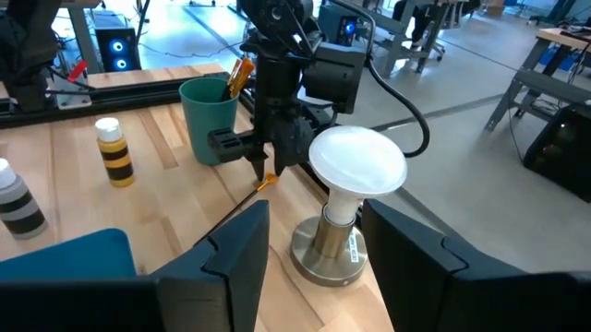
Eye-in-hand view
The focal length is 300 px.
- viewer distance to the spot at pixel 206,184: 46.0 cm
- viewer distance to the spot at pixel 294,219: 43.1 cm
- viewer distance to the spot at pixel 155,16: 388.3 cm
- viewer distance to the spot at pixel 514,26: 541.2 cm
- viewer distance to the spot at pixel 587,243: 168.3 cm
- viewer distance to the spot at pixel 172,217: 40.3 cm
